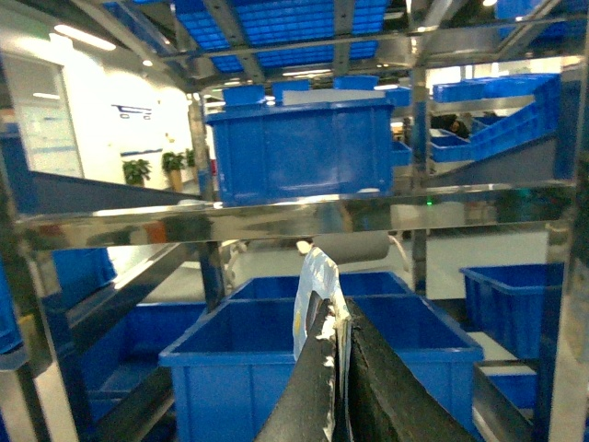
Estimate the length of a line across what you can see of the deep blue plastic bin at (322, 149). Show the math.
Real span ≈ 32.3 cm
Edge pixels: (217, 159), (389, 143)
Apparent span = √((389 − 217)² + (159 − 143)²) = 173 px
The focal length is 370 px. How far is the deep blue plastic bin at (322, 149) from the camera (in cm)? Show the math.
Depth = focal length × real span / apparent span = 370 × 32.3 / 173 = 69.1 cm
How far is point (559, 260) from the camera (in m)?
0.409
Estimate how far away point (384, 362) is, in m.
0.074
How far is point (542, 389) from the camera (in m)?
0.456
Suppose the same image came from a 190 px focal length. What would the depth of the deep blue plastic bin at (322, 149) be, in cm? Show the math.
Depth = focal length × real span / apparent span = 190 × 32.3 / 173 = 35.5 cm
